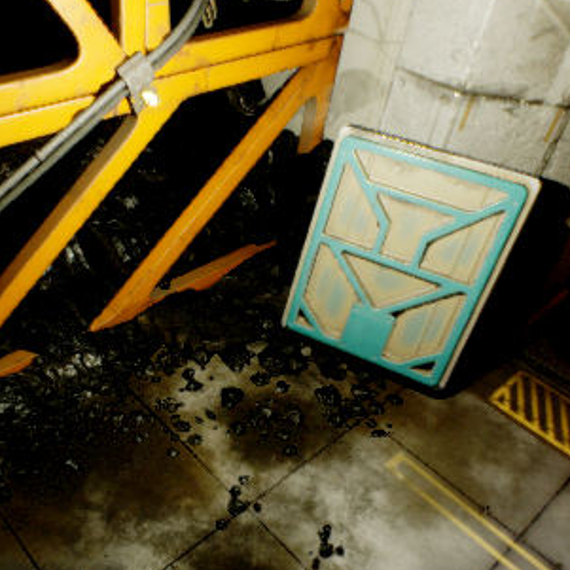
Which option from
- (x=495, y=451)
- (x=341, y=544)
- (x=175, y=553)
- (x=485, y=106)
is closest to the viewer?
(x=175, y=553)

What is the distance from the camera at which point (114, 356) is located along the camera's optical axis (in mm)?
5528

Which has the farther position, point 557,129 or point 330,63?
point 330,63

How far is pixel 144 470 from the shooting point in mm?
4674

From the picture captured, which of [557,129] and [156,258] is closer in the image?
[557,129]

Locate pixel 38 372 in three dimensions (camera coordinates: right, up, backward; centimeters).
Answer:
(-221, -78, -510)

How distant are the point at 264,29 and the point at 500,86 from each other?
191cm

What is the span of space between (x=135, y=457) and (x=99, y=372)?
3.23ft

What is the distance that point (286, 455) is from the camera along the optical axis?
5055 mm

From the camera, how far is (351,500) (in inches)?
190

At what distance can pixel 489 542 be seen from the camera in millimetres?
4768

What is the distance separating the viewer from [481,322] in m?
6.41

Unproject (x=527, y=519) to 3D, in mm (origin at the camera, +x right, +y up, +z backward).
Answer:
(1879, -1890, -5003)

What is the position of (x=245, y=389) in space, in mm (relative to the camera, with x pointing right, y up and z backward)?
(-399, -986, -5571)

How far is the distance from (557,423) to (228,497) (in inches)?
125

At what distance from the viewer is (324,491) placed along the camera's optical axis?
15.9 feet

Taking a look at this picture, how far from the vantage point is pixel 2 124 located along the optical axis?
3.84 m

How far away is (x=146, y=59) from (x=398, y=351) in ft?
10.9

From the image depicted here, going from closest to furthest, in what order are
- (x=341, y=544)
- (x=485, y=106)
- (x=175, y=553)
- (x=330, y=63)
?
(x=175, y=553) < (x=341, y=544) < (x=485, y=106) < (x=330, y=63)

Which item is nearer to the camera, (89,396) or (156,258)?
(89,396)

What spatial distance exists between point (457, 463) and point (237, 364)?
82.8 inches

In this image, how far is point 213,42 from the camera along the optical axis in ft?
16.0

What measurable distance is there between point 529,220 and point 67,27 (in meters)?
4.08
